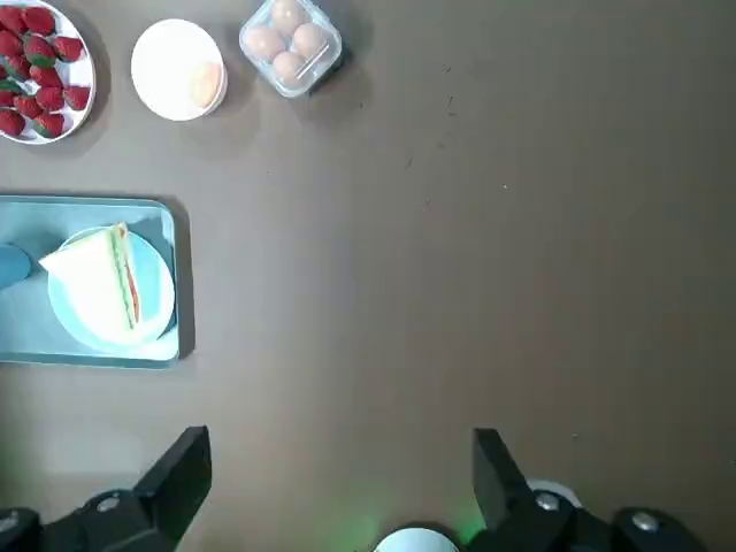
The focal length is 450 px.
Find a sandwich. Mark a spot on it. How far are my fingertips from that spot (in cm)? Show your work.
Where the fingertips would meet: at (345, 434), depth: about 15.6 cm
Sandwich: at (96, 270), depth: about 58.1 cm
Forward = object depth - fingertip depth = 58.1 - 15.6 = 42.5 cm
Right of the fingertips: about -35.1 cm
Down from the fingertips: about -6.4 cm
Straight-line distance = sqrt(forward^2 + right^2 + down^2) = sqrt(42.5^2 + (-35.1)^2 + (-6.4)^2) = 55.5 cm
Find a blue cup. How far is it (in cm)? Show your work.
Pixel: (14, 259)
Opposite edges: (15, 247), (15, 282)
Span in the image = 282 - 247 = 35 px
True span: about 4.9 cm
Distance = focal length * true span / span in the image = 450 * 4.9 / 35 = 63.0 cm
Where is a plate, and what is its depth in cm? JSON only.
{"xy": [77, 74], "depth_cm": 59.3}
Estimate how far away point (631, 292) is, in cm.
60.9
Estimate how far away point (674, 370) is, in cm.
62.6
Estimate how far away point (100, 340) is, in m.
0.65
